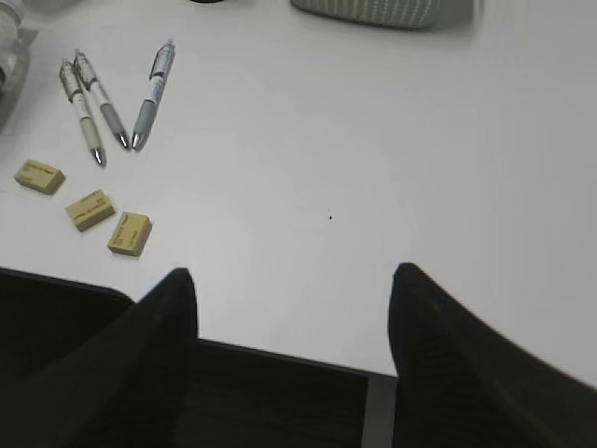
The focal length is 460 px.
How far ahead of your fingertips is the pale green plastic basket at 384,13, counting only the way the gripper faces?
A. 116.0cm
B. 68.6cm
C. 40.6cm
C.
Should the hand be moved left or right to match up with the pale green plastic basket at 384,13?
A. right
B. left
A.
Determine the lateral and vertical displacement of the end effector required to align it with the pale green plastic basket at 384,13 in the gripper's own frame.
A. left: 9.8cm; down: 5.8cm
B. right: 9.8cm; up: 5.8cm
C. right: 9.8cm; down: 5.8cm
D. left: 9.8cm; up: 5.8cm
B.
